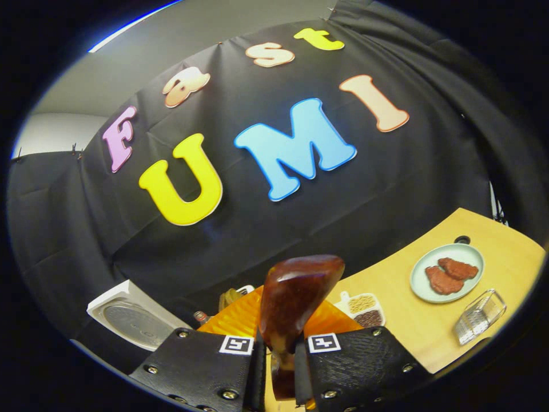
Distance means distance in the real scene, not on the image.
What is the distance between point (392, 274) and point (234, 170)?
1.995 feet

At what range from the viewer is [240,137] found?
0.577 m

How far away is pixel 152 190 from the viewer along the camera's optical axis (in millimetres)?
596

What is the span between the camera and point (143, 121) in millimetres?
584

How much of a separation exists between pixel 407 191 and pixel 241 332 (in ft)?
2.290

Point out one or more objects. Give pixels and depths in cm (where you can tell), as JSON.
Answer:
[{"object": "spoon", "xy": [295, 295], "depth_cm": 5.7}, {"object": "wooden table", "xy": [500, 234]}, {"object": "cooker lid", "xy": [131, 323]}, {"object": "clear ribbed container", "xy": [478, 317]}]

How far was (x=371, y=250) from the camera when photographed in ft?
1.937

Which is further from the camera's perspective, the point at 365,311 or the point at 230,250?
the point at 230,250

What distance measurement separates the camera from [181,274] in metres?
0.633

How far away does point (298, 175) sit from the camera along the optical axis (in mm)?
585

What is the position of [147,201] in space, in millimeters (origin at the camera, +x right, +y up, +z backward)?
(-507, 25, -607)

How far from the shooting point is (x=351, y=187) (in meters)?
0.573

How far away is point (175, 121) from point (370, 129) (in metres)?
0.731

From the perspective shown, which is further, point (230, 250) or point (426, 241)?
point (230, 250)

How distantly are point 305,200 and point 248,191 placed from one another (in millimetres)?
189

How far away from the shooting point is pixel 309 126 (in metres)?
0.561

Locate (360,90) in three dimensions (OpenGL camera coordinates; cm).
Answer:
(32.3, 50.2, -51.2)
